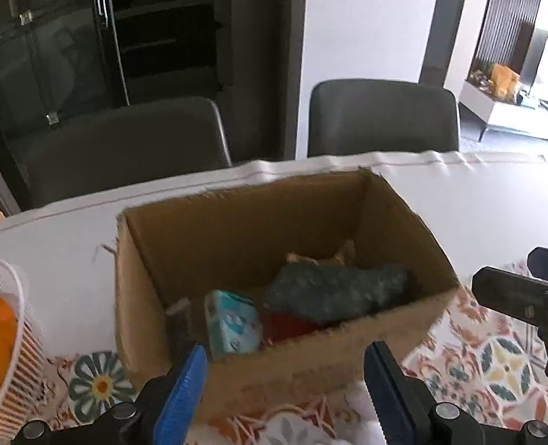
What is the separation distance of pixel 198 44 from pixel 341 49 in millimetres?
1341

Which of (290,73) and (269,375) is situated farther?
(290,73)

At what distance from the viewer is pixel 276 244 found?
33.2 centimetres

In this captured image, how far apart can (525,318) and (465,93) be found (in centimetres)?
287.9

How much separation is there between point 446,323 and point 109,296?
1.386 feet

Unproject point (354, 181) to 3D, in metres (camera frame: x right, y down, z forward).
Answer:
(0.075, -0.039, 0.304)

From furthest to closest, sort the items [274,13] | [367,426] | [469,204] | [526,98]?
[526,98] → [274,13] → [469,204] → [367,426]

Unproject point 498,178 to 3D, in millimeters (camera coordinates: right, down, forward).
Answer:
(476, -110, 582)

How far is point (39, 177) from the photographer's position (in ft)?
1.573

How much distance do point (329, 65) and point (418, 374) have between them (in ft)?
4.215

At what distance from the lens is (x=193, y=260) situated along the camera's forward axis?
1.032ft

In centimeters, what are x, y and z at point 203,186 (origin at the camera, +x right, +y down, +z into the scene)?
(-11.3, -5.9, 52.4)

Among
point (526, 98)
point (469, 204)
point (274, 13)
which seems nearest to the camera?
point (469, 204)

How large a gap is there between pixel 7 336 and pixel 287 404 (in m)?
0.303

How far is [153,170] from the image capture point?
53.5 centimetres

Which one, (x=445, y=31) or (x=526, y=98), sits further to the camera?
(x=445, y=31)

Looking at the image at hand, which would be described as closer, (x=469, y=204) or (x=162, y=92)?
(x=469, y=204)

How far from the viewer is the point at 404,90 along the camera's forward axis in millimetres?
628

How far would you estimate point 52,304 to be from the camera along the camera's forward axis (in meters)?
0.358

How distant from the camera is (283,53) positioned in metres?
1.303

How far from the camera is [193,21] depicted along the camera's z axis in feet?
6.453

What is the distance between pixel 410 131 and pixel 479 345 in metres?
0.473

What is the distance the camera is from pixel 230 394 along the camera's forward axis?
0.212m
